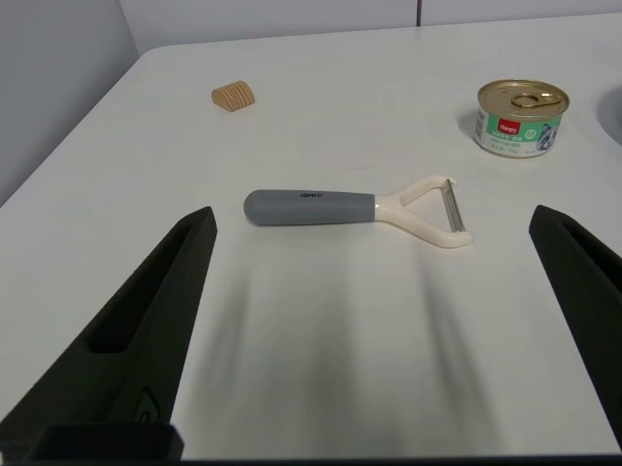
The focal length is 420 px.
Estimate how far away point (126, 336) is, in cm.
8.2
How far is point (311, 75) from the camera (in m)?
0.469
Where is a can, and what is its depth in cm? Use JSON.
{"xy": [523, 104], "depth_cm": 31.2}
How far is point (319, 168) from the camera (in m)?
0.327
